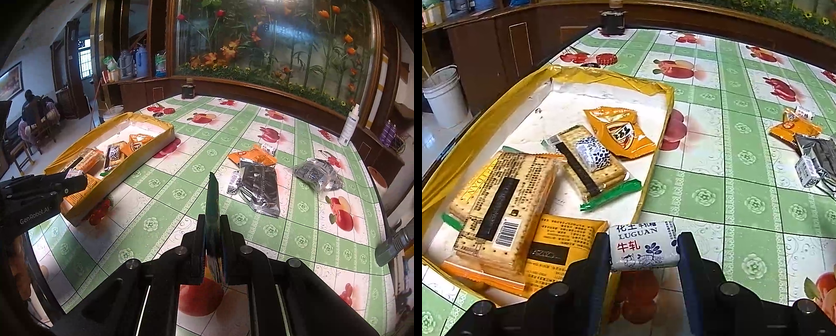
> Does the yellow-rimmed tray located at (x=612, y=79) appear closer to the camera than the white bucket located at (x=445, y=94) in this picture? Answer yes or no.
Yes
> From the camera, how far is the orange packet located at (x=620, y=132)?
10.8 inches
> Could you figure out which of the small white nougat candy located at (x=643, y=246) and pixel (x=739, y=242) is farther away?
Pixel (x=739, y=242)
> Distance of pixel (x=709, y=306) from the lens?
2.8 inches
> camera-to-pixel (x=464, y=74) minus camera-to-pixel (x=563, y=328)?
51.3 inches
